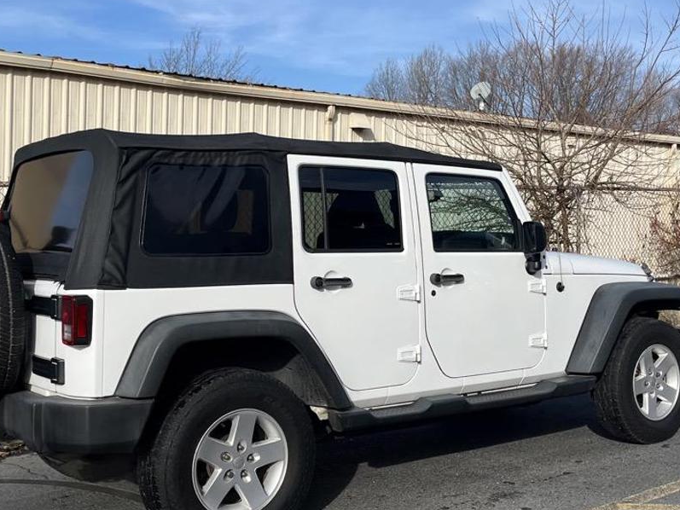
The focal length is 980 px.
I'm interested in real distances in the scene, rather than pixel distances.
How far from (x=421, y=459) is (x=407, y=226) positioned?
1708 millimetres

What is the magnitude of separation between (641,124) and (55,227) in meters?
10.0

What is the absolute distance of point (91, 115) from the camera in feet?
35.1

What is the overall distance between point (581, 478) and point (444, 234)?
1.64 metres

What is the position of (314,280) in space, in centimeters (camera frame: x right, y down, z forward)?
(-13, 13, 502)

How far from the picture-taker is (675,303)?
21.6 feet

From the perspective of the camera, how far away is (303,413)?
486 centimetres

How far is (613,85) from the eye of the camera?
12.2 metres

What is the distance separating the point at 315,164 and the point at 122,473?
1.89 metres

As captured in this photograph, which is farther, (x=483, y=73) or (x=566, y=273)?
(x=483, y=73)

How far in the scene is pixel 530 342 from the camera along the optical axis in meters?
5.92

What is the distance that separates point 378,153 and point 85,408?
2145 mm

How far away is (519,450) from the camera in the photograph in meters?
6.44

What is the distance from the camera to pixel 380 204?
5.41 meters

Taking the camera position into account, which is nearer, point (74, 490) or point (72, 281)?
point (72, 281)

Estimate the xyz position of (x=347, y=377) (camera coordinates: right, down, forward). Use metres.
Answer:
(0.04, 0.63, 5.11)

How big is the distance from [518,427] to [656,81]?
6547 mm

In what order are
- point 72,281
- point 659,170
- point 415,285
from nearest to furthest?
1. point 72,281
2. point 415,285
3. point 659,170

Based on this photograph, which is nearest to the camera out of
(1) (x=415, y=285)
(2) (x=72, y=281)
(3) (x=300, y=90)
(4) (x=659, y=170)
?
(2) (x=72, y=281)

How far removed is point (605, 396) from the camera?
20.4 ft

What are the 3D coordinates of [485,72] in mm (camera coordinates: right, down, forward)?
(1959, -2456, 13019)

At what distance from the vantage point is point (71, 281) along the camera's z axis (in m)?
4.48

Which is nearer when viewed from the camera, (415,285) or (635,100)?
(415,285)
